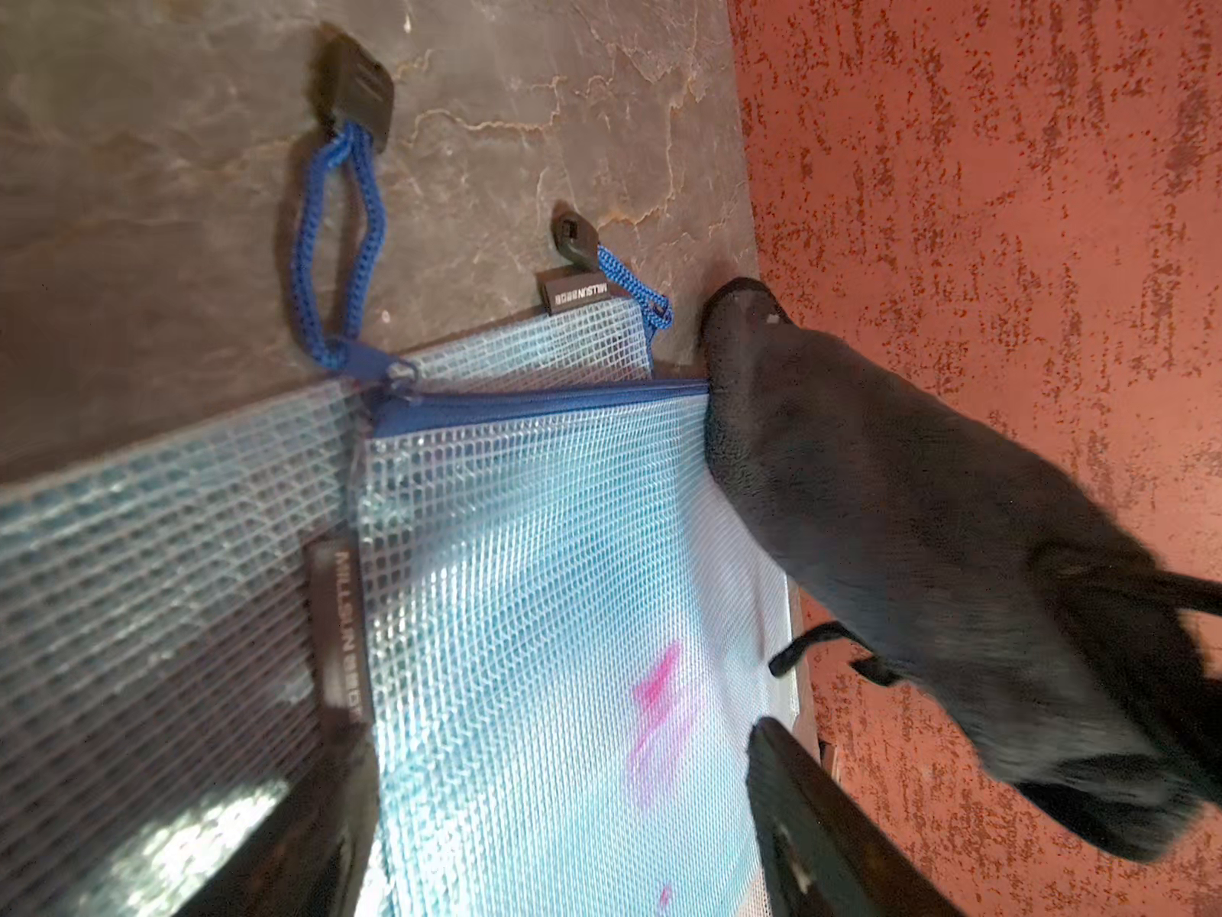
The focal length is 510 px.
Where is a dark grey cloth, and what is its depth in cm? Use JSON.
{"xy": [897, 504], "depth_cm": 21.0}
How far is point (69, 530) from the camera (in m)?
0.066
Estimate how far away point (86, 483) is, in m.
0.068
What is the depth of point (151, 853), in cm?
7.1
